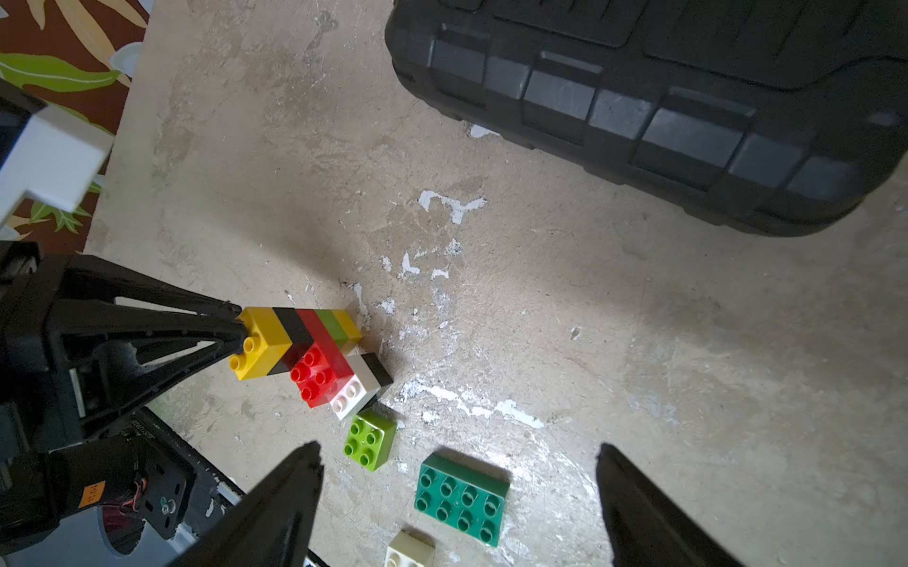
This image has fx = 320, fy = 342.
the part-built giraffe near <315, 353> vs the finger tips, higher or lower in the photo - Higher
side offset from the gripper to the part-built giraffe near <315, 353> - Left 9.9 centimetres
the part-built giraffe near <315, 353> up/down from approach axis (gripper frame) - Down 5.6 centimetres
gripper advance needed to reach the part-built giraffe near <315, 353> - 11.9 centimetres
